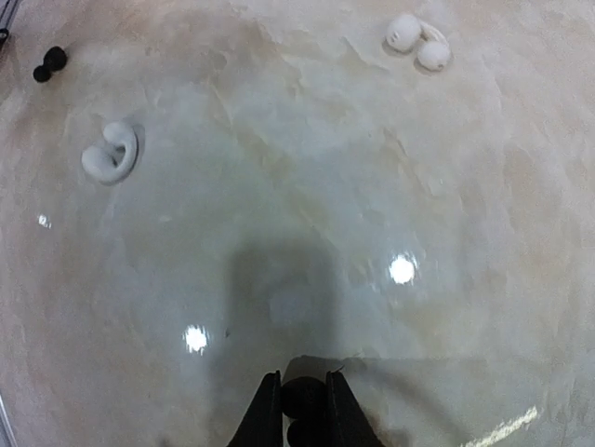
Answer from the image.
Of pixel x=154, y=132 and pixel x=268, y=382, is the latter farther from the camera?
no
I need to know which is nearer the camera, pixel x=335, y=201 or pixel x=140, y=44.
pixel x=335, y=201
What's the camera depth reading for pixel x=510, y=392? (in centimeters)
8.6 cm
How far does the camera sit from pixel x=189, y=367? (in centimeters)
10.5 cm
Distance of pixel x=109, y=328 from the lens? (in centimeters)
11.2 cm
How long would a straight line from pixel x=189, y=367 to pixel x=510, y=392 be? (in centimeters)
12.0 cm
